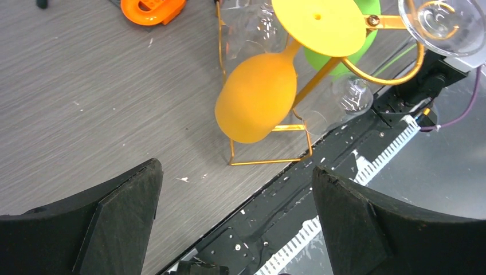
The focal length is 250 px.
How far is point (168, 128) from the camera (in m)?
0.474
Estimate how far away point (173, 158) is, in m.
0.460
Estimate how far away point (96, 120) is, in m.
0.453
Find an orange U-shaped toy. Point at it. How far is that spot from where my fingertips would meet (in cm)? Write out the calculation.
Where the fingertips would meet: at (237, 168), depth: about 14.9 cm
Orange U-shaped toy: at (149, 12), depth: about 49.9 cm
Ahead = object depth - fingertip depth = 49.9 - 14.9 = 35.0 cm
Right of the fingertips: about -18.7 cm
Down from the fingertips: about -27.3 cm
Distance = sqrt(ahead^2 + right^2 + down^2) = sqrt(35.0^2 + (-18.7)^2 + (-27.3)^2) = 48.2 cm
